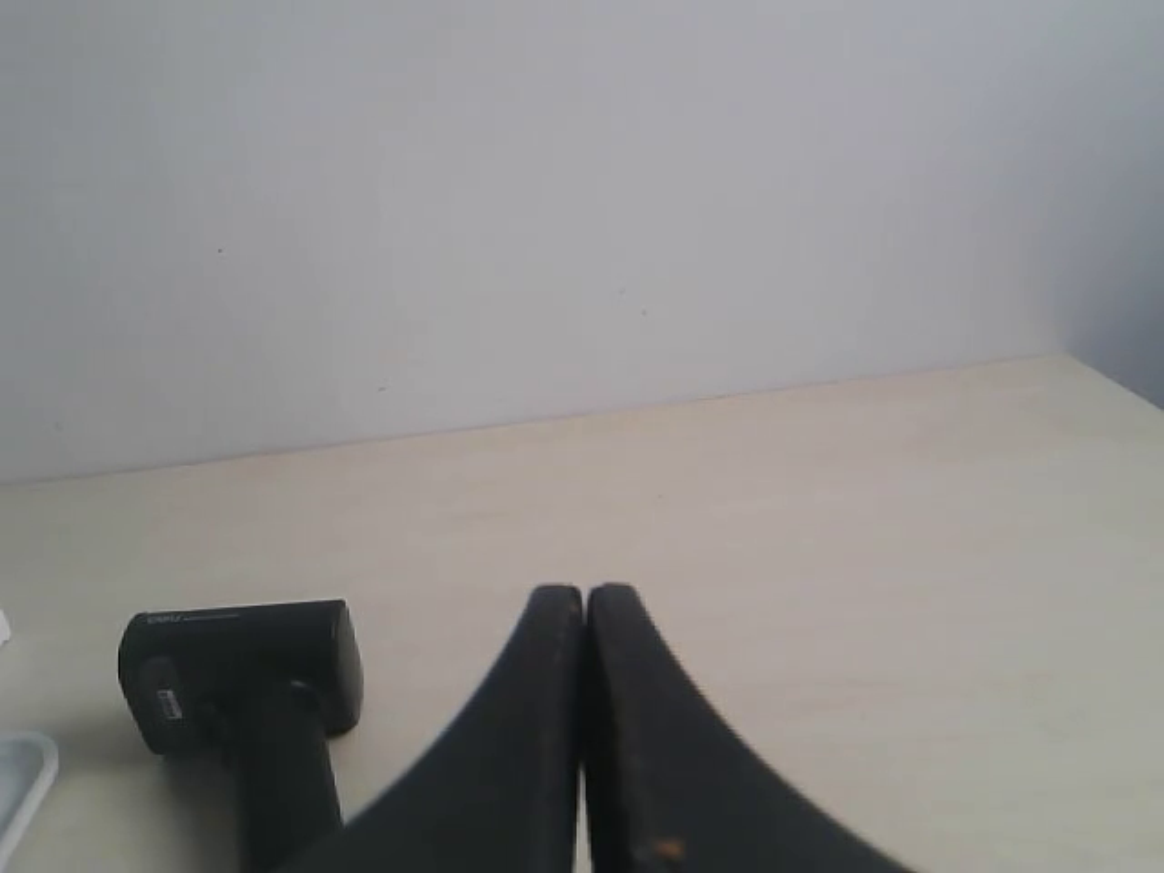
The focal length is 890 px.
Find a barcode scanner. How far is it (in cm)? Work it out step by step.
Position in the image: (257, 682)
Edge pixels: (147, 746), (341, 733)
Size in pixels = √((341 - 147)² + (746 - 733)²) = 194 px
Real size ≈ 8.6 cm
Depth = focal length × real size / size in pixels = 890 × 8.6 / 194 = 39.5 cm
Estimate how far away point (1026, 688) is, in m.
0.402
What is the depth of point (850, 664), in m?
0.427
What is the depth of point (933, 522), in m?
0.528
